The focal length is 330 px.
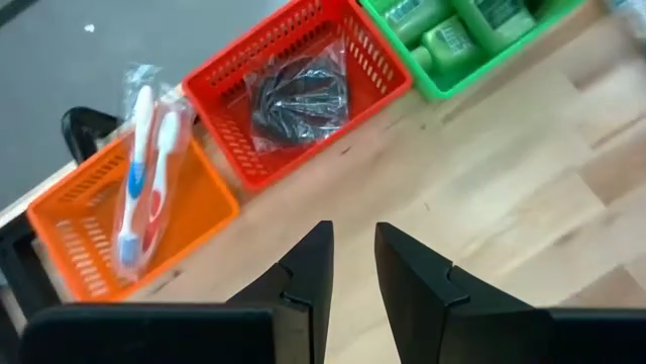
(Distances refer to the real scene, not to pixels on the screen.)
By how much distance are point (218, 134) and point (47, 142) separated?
4.710ft

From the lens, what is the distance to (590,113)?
283 mm

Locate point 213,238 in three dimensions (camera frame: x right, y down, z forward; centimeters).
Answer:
(-10.5, 5.0, 30.7)

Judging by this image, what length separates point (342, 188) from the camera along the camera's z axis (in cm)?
29.9

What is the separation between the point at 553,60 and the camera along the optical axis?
0.951 feet

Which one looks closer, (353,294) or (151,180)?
(151,180)

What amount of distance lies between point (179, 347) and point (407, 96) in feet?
0.975

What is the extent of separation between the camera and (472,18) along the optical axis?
0.259 metres

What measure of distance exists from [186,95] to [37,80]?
4.966 ft

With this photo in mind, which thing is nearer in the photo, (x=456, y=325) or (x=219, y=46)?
(x=456, y=325)

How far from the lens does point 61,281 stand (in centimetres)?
31.6

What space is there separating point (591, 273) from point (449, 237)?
12.0 cm

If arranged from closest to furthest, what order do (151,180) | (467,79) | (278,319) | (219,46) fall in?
(278,319) → (467,79) → (151,180) → (219,46)

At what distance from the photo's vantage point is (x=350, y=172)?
300mm

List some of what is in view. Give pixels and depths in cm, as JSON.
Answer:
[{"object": "orange bin", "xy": [90, 233], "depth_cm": 29.9}, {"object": "red bin", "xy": [299, 90], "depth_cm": 29.1}]

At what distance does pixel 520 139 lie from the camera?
0.287 m

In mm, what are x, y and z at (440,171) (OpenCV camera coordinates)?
(103, -12, 292)

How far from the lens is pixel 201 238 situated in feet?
0.824
